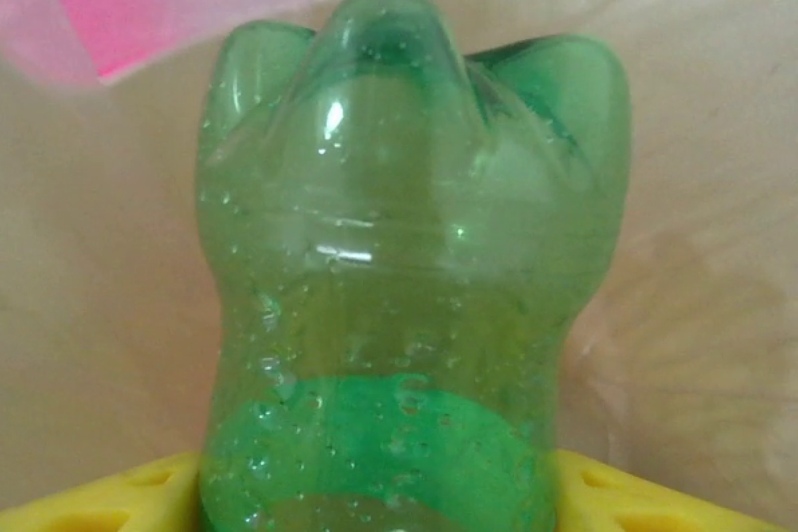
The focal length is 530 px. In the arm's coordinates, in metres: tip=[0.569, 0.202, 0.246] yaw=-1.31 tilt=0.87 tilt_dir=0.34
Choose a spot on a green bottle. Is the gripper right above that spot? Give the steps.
Green bottle: at (390, 328)
Where the gripper would land: (372, 482)
Error right in the image: about 0.005 m
Error up in the image: about 0.018 m
Image right, in the arm's axes = (cos(yaw), sin(yaw)) = (cos(-1.31), sin(-1.31)) = (0.258, -0.966)
Image up, in the arm's axes = (-sin(yaw), cos(yaw)) = (0.966, 0.258)
Move = error right * image right + error up * image up = 0.005 * (0.258, -0.966) + 0.018 * (0.966, 0.258) = (0.019, 0.000) m
Target = tip + move = (0.569, 0.202) + (0.019, 0.000) = (0.588, 0.202) m
Length of the move = sqrt(0.019^2 + 0.000^2) = 0.019 m
Lined up (within 0.02 m)? 0.019 < 0.02, so yes
